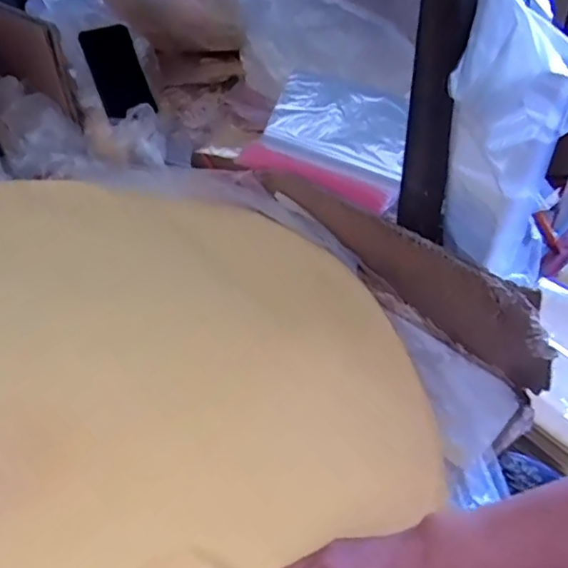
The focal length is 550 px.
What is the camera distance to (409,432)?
54.7 cm

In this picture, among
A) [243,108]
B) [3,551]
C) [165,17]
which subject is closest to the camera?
[3,551]

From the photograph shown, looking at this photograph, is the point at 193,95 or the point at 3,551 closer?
the point at 3,551

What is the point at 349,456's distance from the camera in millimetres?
568

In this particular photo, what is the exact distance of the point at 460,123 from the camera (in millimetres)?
487

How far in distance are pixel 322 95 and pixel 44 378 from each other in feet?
1.631

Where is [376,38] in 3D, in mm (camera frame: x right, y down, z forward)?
(122, -324, 732)

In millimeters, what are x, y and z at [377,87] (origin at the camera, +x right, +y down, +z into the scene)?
(123, -259, 730)

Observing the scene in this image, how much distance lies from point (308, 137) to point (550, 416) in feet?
1.617

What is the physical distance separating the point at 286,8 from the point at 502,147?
1.405 ft

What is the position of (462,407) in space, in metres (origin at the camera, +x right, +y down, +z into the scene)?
(0.178, 0.123, 0.552)

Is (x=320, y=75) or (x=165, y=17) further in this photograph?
(x=165, y=17)

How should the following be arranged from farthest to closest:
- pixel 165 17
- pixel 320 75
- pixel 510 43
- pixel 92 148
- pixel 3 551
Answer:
pixel 165 17, pixel 92 148, pixel 320 75, pixel 3 551, pixel 510 43

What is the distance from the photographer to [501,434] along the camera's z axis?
1.809 feet

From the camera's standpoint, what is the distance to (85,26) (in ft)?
3.001

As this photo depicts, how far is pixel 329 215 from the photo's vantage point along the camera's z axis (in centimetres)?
68.7

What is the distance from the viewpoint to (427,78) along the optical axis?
0.506m

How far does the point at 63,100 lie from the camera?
88.5 centimetres

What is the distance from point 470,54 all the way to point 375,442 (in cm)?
37.1

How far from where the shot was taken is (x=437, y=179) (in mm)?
562

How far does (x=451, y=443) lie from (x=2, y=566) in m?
0.439

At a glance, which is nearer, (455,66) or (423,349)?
(455,66)

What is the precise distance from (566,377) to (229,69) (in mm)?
742
